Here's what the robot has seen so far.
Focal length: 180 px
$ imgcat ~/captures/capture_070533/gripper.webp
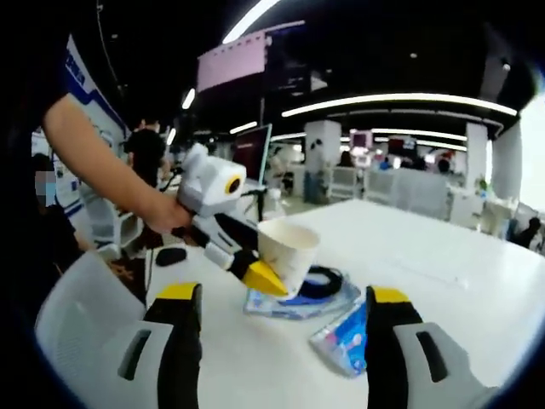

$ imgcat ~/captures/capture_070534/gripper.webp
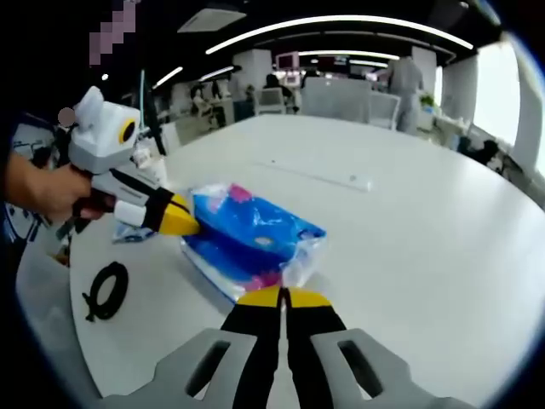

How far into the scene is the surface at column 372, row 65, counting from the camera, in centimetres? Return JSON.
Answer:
{"result_cm": 346.9}
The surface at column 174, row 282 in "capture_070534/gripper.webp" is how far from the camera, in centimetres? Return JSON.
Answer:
{"result_cm": 19.5}
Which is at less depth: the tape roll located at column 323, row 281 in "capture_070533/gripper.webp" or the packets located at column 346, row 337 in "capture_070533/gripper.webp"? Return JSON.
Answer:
{"result": "packets"}
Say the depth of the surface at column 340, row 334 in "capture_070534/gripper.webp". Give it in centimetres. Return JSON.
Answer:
{"result_cm": 5.6}
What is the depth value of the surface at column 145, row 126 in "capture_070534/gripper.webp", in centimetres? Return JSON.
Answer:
{"result_cm": 50.0}
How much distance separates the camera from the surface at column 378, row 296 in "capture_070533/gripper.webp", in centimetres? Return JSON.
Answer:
{"result_cm": 8.5}
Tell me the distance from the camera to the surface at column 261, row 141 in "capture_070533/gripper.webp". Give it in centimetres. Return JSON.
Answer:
{"result_cm": 67.2}
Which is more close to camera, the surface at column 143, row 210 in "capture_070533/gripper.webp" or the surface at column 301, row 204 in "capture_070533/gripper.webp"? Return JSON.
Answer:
{"result": "surface at column 143, row 210 in \"capture_070533/gripper.webp\""}
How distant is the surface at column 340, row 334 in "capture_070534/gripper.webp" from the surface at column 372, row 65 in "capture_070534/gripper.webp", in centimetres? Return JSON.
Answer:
{"result_cm": 597.9}
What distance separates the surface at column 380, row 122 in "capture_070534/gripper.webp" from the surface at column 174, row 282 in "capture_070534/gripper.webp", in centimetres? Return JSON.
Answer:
{"result_cm": 209.7}
